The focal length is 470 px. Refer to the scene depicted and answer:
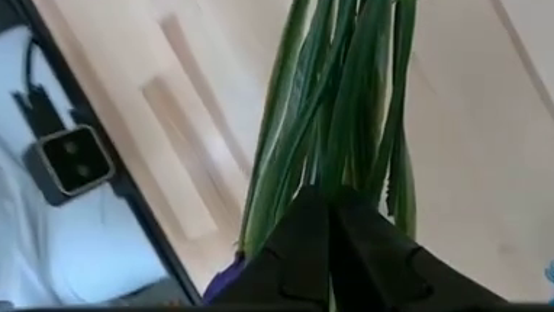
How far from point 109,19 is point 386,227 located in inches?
11.50

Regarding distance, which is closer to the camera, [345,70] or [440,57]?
[345,70]

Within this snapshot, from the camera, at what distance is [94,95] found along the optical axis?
0.352 meters

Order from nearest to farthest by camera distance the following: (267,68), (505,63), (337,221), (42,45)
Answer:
(337,221) → (505,63) → (267,68) → (42,45)

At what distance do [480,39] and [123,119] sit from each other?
0.250m

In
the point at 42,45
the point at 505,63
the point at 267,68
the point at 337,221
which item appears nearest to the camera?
the point at 337,221

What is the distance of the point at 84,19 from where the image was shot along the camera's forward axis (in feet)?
1.085

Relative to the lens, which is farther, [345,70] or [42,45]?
[42,45]

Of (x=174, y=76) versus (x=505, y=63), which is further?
(x=174, y=76)

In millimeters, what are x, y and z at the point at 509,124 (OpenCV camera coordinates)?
(107, -15, 212)

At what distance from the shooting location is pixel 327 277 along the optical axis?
0.217ft

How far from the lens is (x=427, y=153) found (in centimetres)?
23.7

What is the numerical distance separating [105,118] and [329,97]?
29.2cm

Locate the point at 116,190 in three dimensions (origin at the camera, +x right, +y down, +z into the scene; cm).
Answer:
(-12.8, 2.8, 37.7)

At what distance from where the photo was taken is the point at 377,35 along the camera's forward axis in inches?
3.75

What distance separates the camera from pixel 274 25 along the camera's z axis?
25.4cm

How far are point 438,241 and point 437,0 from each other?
12.6cm

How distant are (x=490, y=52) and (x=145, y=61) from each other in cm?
21.5

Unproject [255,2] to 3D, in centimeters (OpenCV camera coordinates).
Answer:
(-1.2, -8.6, 25.5)

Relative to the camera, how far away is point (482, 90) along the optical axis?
212mm

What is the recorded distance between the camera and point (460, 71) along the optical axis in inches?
8.43

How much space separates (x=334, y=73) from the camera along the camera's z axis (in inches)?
3.93
